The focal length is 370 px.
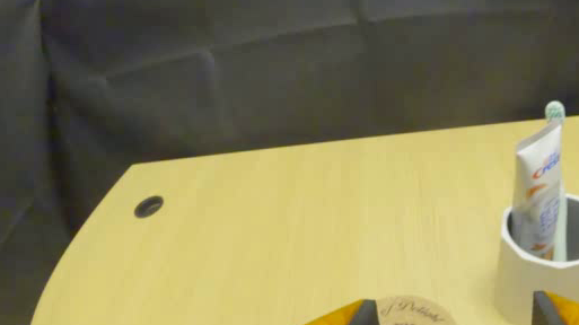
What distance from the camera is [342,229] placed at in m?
0.402

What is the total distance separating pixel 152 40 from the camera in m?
0.709

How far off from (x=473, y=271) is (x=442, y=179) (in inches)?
6.48

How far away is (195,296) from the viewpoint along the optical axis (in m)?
0.375

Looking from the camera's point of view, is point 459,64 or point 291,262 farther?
point 459,64

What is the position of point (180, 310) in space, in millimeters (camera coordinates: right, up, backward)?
(-139, -177, -361)

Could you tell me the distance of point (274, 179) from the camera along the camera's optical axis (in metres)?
0.533

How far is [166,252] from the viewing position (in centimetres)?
45.5

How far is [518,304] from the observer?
0.212 m

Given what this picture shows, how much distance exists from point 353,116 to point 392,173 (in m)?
0.233

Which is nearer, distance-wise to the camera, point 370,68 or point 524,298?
point 524,298

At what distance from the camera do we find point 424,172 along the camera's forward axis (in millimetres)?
450

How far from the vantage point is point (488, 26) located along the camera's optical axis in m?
0.524

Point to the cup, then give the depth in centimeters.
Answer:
(542,266), 17.8 centimeters

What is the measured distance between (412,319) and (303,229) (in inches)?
7.17

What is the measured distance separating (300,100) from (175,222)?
34.4 cm

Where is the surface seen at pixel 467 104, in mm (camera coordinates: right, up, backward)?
(324, 125, -599)

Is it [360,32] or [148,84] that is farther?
[148,84]
